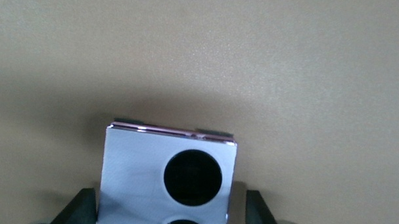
Gripper-to-lavender-white phone seen at x=137, y=168 alignment offset, please. In m, please.
Answer: 0.019m left / 0.026m up.
What's the distance from my viewpoint to the lavender-white phone seen at x=137, y=168? In m, please.
Answer: 0.141m.
